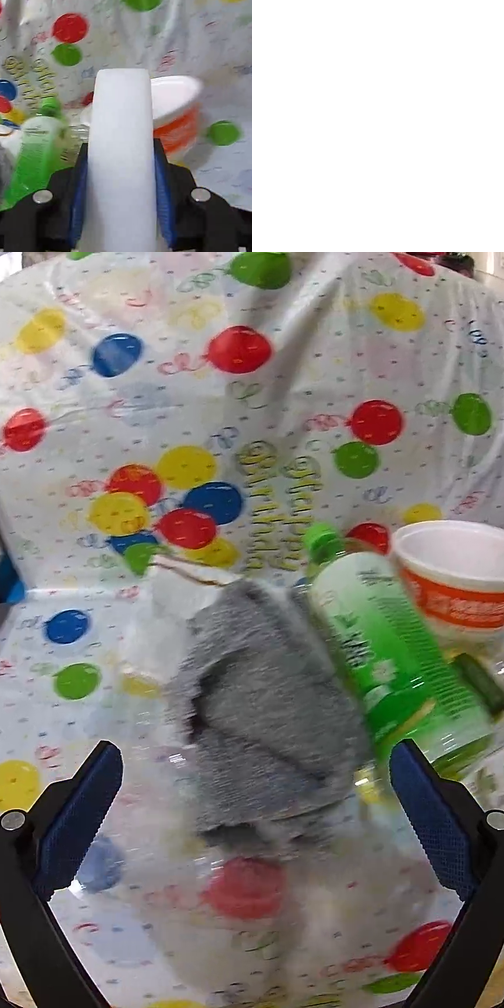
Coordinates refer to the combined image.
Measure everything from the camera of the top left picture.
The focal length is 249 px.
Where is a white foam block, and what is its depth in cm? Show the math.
Position in the image: (121, 165)
Opposite edges: (88, 166), (154, 169)
Size in the image = √((154 - 88)² + (169 - 166)²) = 66 px
True size ≈ 2.8 cm
Distance = focal length × true size / size in the image = 249 × 2.8 / 66 = 10.6 cm
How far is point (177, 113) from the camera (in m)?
0.241
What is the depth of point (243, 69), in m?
0.310
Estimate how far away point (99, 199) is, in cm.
9.4
